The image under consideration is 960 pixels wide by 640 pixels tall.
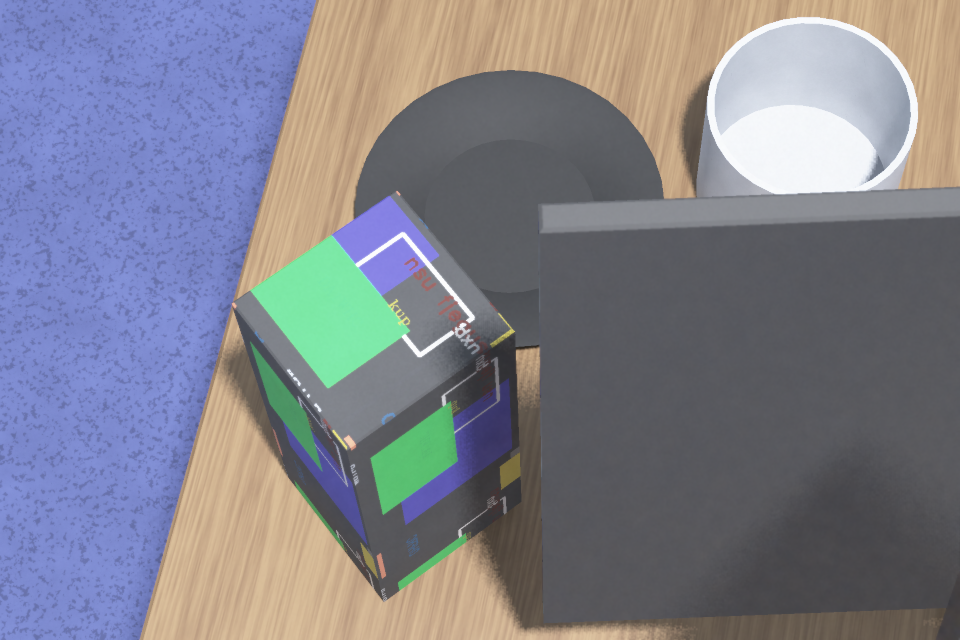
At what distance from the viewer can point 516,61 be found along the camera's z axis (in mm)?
1047

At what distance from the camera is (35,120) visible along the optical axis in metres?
1.838

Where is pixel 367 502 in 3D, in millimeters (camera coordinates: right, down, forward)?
(-42, 68, 827)

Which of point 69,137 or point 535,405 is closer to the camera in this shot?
point 535,405

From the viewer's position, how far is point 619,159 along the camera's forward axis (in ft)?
3.318

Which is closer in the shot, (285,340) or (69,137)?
(285,340)

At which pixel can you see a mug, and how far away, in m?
(806,113), 1.027 m

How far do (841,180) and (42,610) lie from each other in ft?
2.855

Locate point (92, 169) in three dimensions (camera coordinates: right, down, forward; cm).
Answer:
(-32.0, -12.4, 181.8)

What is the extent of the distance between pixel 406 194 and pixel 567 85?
0.300 ft

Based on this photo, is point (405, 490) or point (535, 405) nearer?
point (405, 490)

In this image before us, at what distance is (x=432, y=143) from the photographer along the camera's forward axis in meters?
1.019

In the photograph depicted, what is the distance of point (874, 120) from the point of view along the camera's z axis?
100.2cm

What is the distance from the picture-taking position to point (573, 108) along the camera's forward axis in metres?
1.022

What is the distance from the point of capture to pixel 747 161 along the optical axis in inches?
40.06

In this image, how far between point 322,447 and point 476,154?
9.73 inches

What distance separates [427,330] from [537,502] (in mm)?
193

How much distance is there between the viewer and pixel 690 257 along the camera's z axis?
552mm
